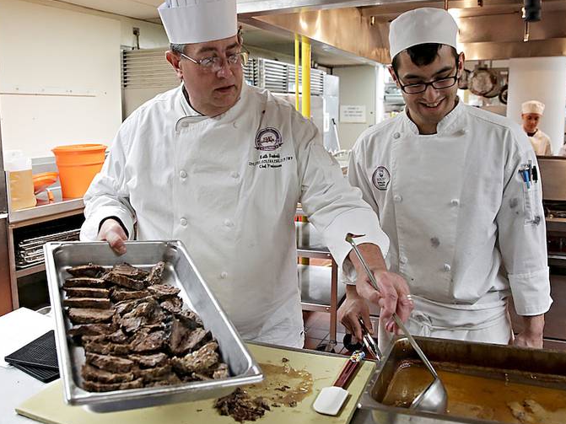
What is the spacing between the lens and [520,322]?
3.22m

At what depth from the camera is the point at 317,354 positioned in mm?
1539

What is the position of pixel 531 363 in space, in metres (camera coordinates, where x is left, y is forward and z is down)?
(-0.55, 1.22, 0.33)

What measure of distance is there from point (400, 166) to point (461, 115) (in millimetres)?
295

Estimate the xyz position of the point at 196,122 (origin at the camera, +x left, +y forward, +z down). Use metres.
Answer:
(0.30, 1.94, -0.31)

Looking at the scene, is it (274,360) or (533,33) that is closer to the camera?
(274,360)

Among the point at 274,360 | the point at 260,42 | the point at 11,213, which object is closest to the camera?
the point at 274,360

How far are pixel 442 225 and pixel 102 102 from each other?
476 cm

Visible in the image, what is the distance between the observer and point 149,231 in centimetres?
202

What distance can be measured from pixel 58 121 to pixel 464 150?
14.7ft

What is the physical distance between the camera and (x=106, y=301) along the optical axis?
141 centimetres

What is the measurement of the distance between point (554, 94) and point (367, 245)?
5129mm

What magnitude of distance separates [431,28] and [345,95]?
8379 mm

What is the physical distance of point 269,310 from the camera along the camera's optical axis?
1943mm

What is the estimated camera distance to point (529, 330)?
6.56 feet

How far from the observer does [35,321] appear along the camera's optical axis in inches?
73.1

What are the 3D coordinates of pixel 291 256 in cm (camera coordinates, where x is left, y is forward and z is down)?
(-3, 201, 16)

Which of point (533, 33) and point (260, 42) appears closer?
point (533, 33)

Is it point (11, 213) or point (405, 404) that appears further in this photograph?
point (11, 213)

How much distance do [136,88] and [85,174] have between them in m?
2.08

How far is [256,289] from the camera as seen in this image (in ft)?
6.27

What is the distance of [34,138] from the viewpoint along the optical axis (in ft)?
17.1

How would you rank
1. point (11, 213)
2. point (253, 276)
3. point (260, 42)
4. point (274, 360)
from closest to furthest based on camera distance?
1. point (274, 360)
2. point (253, 276)
3. point (11, 213)
4. point (260, 42)
